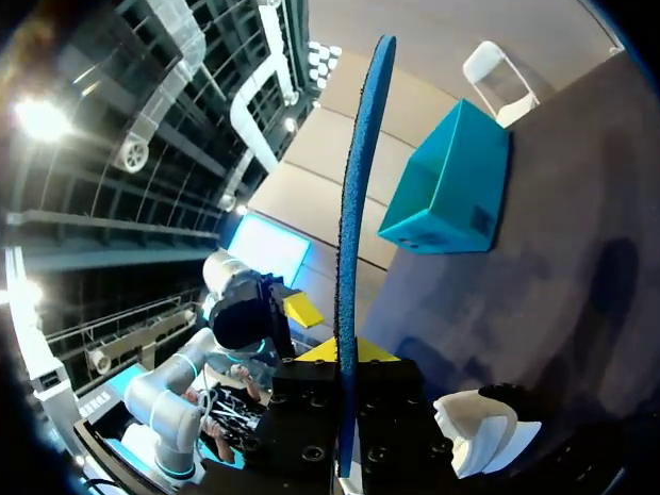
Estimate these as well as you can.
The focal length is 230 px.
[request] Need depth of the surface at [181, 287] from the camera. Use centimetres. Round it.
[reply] Approx. 495 cm
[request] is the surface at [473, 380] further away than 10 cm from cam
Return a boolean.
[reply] True
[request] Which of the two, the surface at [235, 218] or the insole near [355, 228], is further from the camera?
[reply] The surface at [235, 218]
